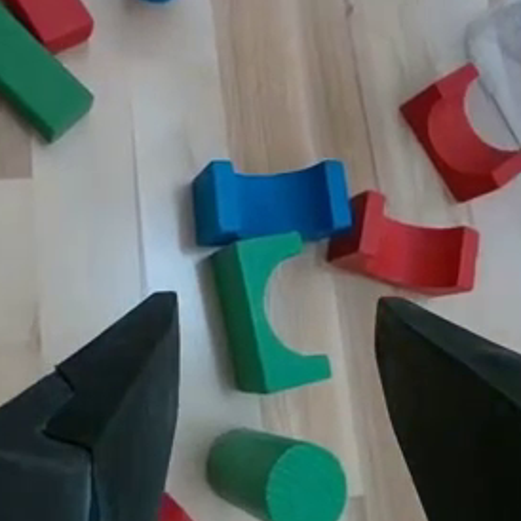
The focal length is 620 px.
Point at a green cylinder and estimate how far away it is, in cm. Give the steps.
Position in the image: (276, 482)
Edges: (257, 518), (296, 440)
Span in pixels = √((296 − 257)² + (518 − 440)²) = 87 px
Actual span ≈ 2.9 cm
Distance = focal length × actual span ÷ span in pixels = 620 × 2.9 ÷ 87 = 20.7 cm
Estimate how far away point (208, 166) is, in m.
0.254
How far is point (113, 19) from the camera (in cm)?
27.9
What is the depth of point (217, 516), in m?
0.244
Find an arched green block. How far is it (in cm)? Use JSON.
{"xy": [248, 322], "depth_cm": 24.2}
